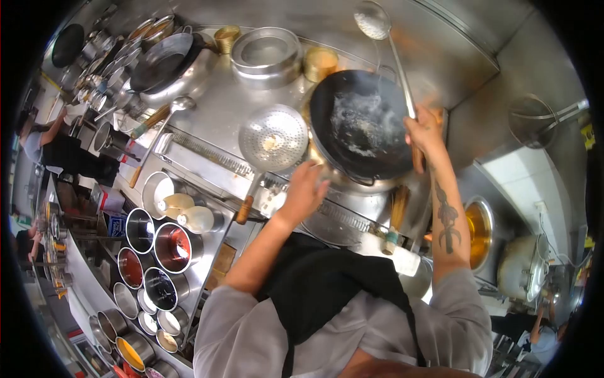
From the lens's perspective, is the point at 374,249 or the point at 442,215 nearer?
the point at 442,215

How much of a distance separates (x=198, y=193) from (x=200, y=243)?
201 mm

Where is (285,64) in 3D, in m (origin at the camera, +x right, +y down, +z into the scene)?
(-0.082, -0.576, 0.729)

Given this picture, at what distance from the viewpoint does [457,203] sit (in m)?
0.30

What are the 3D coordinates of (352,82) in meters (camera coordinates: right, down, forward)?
(0.193, -0.435, 0.660)

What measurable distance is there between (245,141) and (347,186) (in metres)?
0.44

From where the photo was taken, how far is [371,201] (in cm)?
79.6

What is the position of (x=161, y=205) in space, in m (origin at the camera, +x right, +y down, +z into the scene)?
(-0.414, 0.037, 0.449)

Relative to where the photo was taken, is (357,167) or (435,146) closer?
(435,146)

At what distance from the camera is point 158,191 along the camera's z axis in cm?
62.1

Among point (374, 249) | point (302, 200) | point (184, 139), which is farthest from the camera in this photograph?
point (184, 139)

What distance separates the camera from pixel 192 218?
491 mm

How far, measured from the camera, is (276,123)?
2.383ft

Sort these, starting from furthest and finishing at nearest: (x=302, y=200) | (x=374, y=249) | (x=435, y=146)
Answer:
(x=374, y=249), (x=302, y=200), (x=435, y=146)

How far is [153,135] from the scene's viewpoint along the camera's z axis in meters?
0.66

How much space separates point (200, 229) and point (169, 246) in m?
0.24

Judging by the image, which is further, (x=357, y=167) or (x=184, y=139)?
(x=184, y=139)

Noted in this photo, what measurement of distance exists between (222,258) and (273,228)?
63.4 cm

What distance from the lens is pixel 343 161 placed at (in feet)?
2.24

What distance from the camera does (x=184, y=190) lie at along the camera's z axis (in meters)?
0.68

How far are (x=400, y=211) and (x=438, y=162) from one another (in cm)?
42.8

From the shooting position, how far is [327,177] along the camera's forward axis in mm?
745

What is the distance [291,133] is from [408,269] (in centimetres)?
71.2
